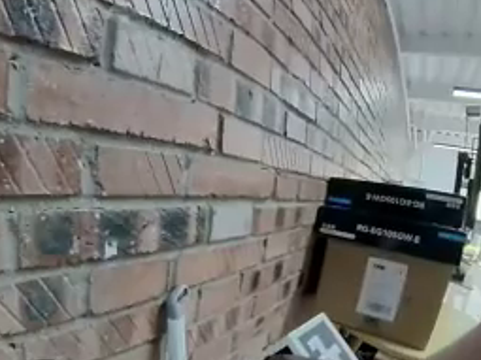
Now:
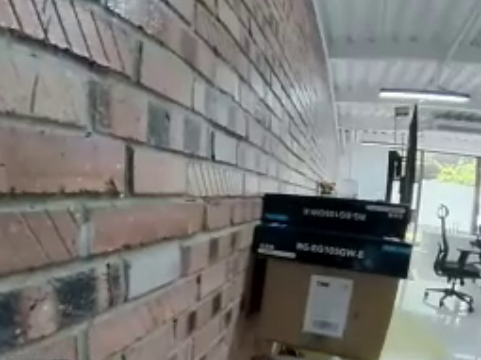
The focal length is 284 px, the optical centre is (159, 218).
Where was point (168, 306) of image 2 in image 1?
[239, 258]
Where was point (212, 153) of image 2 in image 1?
[284, 130]
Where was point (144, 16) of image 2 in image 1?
[234, 10]
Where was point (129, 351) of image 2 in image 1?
[204, 288]
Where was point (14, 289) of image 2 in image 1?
[133, 209]
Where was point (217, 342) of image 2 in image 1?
[275, 309]
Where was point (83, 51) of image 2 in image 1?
[192, 37]
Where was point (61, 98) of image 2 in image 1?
[176, 71]
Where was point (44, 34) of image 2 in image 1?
[166, 22]
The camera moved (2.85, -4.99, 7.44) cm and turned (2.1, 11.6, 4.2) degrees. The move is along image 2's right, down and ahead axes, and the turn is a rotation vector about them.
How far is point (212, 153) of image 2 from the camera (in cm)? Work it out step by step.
Same point in image 1: (284, 130)
Lens distortion: too large to triangulate
Estimated depth: about 44.9 cm
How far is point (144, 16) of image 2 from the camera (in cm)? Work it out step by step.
Same point in image 1: (234, 10)
Lens distortion: too large to triangulate
Estimated depth: about 27.8 cm
